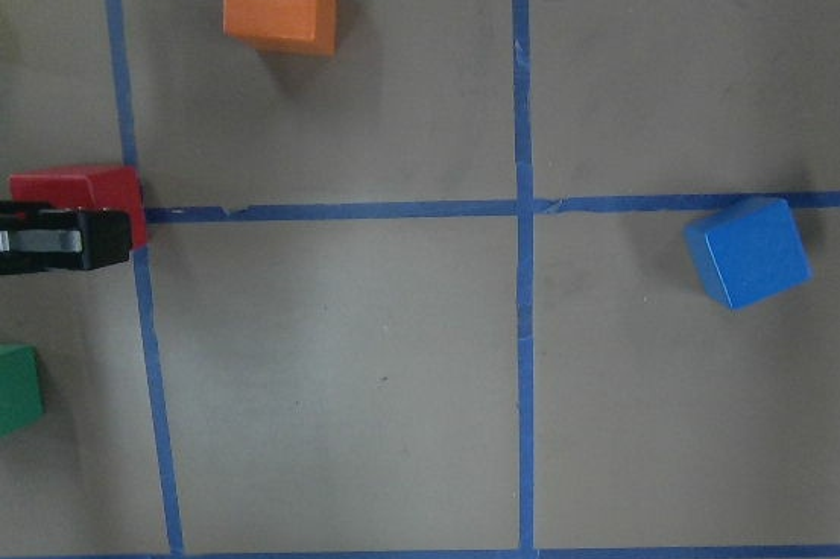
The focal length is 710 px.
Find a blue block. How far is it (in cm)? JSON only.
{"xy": [745, 248], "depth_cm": 39.6}
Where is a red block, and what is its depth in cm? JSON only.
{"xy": [72, 187], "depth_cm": 39.1}
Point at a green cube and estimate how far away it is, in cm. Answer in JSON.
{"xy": [22, 407], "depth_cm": 45.3}
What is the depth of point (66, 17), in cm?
42.1
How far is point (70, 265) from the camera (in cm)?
32.0
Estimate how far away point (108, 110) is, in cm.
43.3
